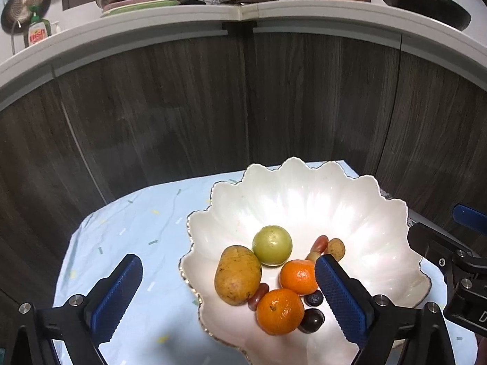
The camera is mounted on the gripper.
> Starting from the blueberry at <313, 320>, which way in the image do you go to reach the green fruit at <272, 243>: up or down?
up
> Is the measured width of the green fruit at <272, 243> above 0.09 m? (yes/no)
No.
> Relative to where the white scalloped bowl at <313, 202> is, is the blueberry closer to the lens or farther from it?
closer
